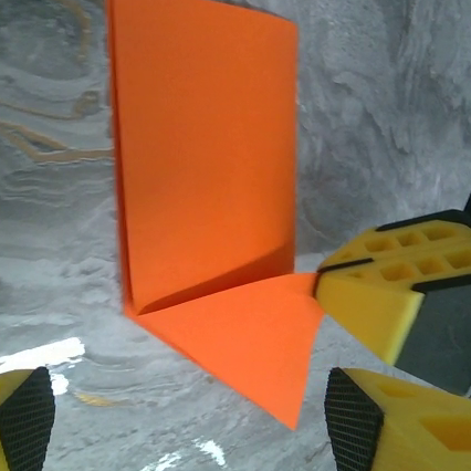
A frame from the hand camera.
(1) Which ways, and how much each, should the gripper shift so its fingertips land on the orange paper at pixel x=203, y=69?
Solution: right: 0.5 cm, up: 5.7 cm and forward: 8.8 cm
